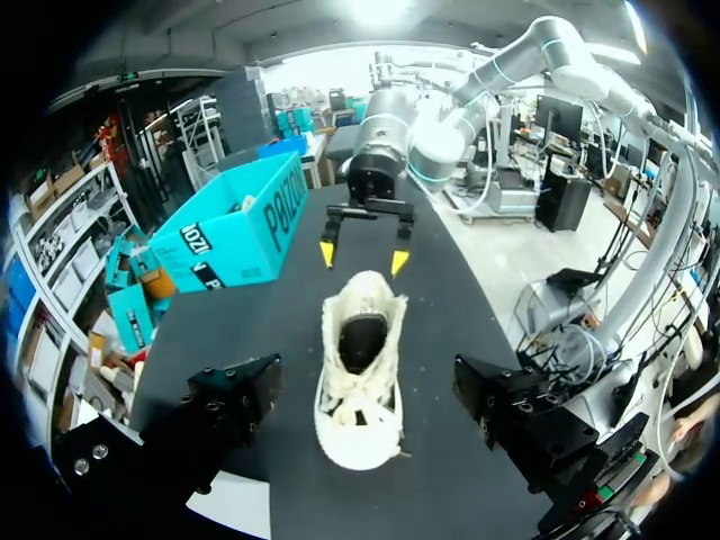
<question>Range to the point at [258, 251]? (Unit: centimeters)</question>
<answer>The point at [258, 251] sits about 38.9cm away.</answer>
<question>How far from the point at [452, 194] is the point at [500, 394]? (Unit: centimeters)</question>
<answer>Estimated: 226.7cm.</answer>
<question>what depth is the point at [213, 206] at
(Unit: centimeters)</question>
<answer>Estimated at 58.3cm.</answer>
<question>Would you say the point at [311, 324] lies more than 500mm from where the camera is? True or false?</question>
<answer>False.</answer>
